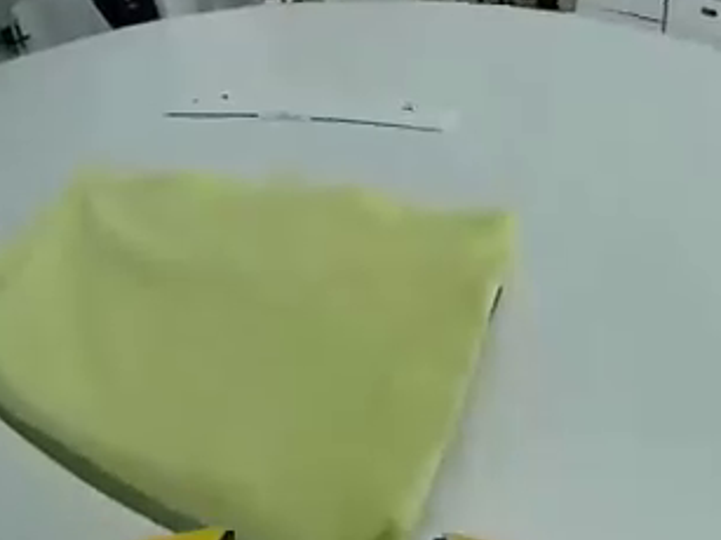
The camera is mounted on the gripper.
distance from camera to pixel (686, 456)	16.0 centimeters.
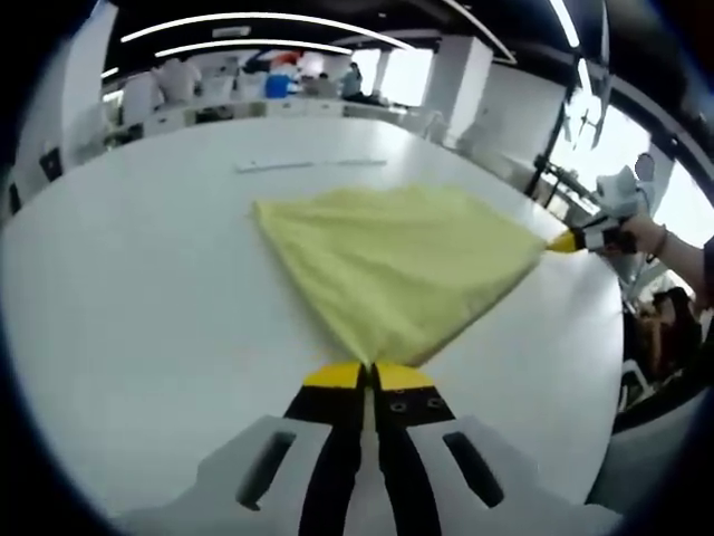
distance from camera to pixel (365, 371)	10.9 centimeters.
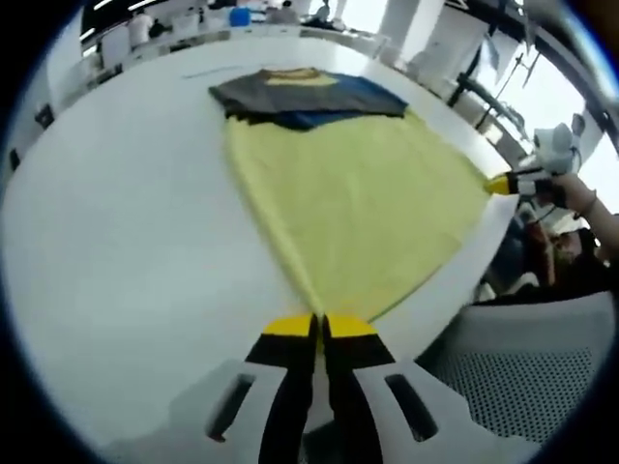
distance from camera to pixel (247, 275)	12.7 centimeters.
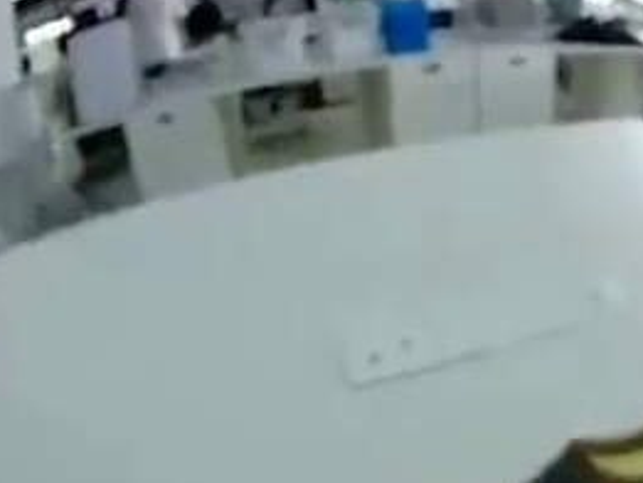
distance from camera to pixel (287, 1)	595.7 centimeters.
